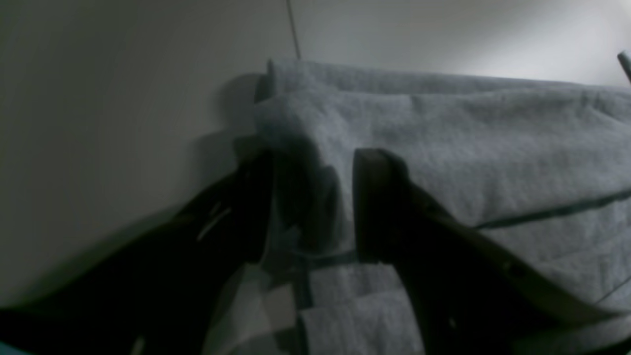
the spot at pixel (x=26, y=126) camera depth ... 105 mm
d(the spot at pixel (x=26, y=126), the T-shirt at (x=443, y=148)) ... 191 mm
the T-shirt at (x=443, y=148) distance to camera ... 147 mm
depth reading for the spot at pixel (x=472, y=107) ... 161 mm
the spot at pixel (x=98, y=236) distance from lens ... 104 mm
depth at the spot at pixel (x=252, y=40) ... 147 mm
